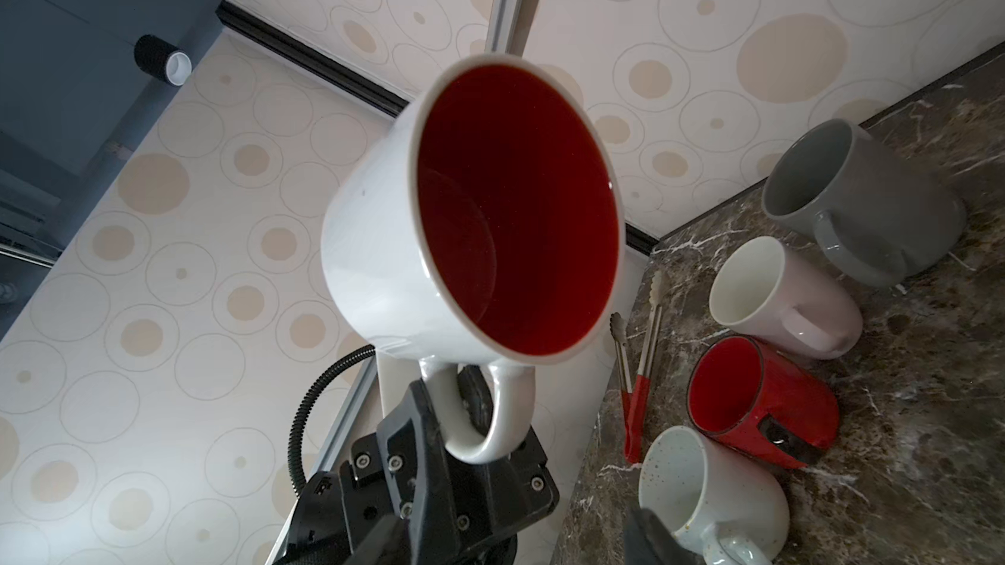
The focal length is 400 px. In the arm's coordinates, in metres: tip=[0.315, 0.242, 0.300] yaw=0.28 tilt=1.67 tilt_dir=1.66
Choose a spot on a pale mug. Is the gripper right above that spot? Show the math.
Pale mug: pixel (719, 503)
Going straight down, the gripper lands: below the image
Error right in the image ≈ -0.054 m
Error up in the image ≈ 0.183 m
Image right, in the arm's axes = (cos(yaw), sin(yaw)) = (cos(0.28), sin(0.28)) = (0.961, 0.276)
Image up, in the arm's axes = (-sin(yaw), cos(yaw)) = (-0.276, 0.961)
Move = error right * image right + error up * image up = -0.054 * (0.961, 0.276) + 0.183 * (-0.276, 0.961) = (-0.102, 0.161) m
Target = tip + move = (0.315, 0.242) + (-0.102, 0.161) = (0.213, 0.403) m
Length of the move = sqrt((-0.102)^2 + 0.161^2) = 0.191 m
Lined up (within 0.02 m)? 0.191 >= 0.02, so no
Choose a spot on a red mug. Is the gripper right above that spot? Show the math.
Red mug: pixel (763, 406)
Going straight down, the gripper lands: below the image
Error right in the image ≈ 0.022 m
Error up in the image ≈ 0.200 m
Image right, in the arm's axes = (cos(yaw), sin(yaw)) = (cos(0.28), sin(0.28)) = (0.961, 0.276)
Image up, in the arm's axes = (-sin(yaw), cos(yaw)) = (-0.276, 0.961)
Move = error right * image right + error up * image up = 0.022 * (0.961, 0.276) + 0.200 * (-0.276, 0.961) = (-0.034, 0.198) m
Target = tip + move = (0.315, 0.242) + (-0.034, 0.198) = (0.281, 0.440) m
Length of the move = sqrt((-0.034)^2 + 0.198^2) = 0.201 m
Lined up (within 0.02 m)? 0.201 >= 0.02, so no
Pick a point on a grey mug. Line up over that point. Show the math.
Grey mug: pixel (850, 195)
Going straight down, the gripper lands: below the image
Error right in the image ≈ 0.178 m
Error up in the image ≈ 0.219 m
Image right, in the arm's axes = (cos(yaw), sin(yaw)) = (cos(0.28), sin(0.28)) = (0.961, 0.276)
Image up, in the arm's axes = (-sin(yaw), cos(yaw)) = (-0.276, 0.961)
Move = error right * image right + error up * image up = 0.178 * (0.961, 0.276) + 0.219 * (-0.276, 0.961) = (0.111, 0.260) m
Target = tip + move = (0.315, 0.242) + (0.111, 0.260) = (0.426, 0.502) m
Length of the move = sqrt(0.111^2 + 0.260^2) = 0.283 m
Lined up to begin with (within 0.02 m)? 0.283 >= 0.02, so no
